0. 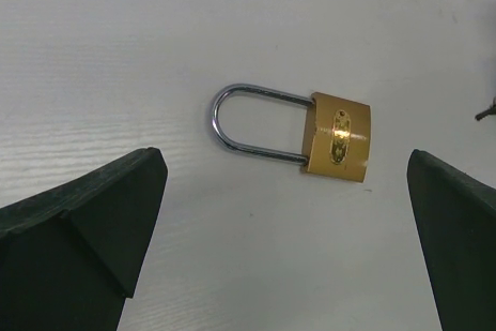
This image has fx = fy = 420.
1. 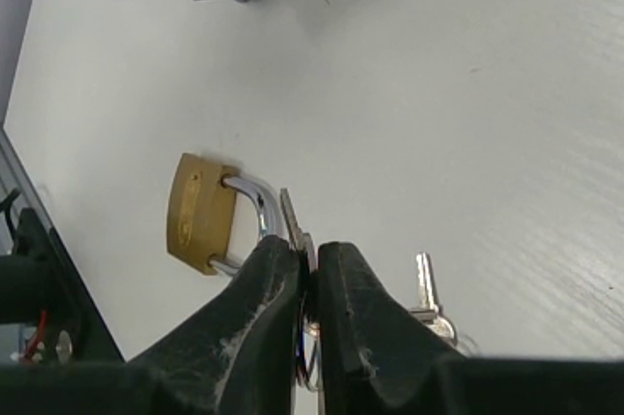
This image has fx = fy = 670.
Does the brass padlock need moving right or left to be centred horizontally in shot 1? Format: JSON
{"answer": "right"}

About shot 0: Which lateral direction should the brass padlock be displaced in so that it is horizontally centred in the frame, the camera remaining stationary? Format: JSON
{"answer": "left"}

